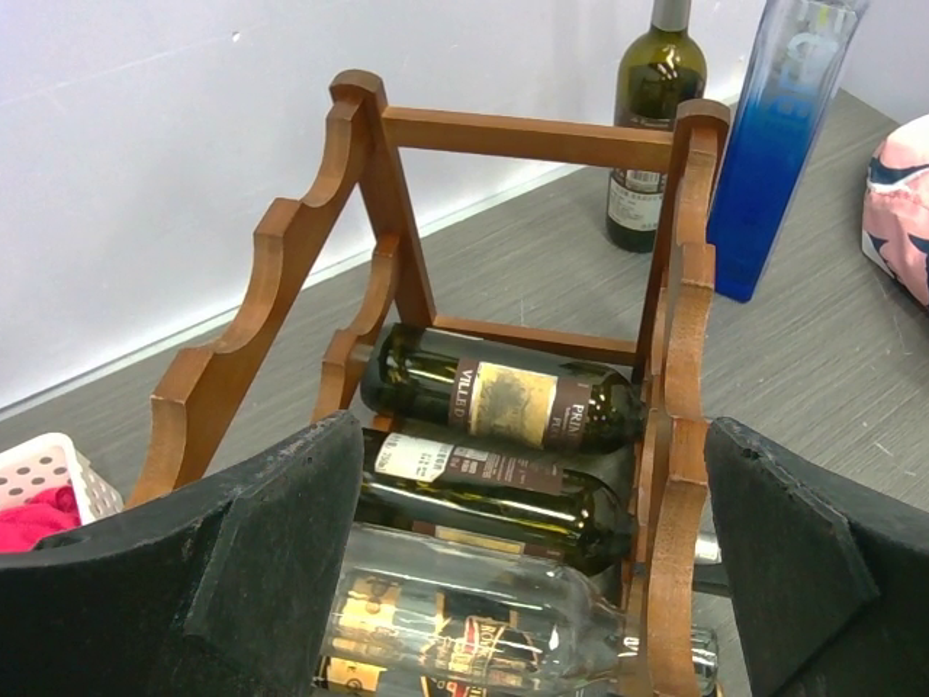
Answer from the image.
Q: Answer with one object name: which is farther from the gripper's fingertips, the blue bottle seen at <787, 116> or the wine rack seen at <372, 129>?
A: The blue bottle
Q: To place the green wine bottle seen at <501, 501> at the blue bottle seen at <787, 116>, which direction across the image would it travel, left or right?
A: Right
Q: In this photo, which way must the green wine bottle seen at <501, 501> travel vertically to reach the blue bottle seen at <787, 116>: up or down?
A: Up
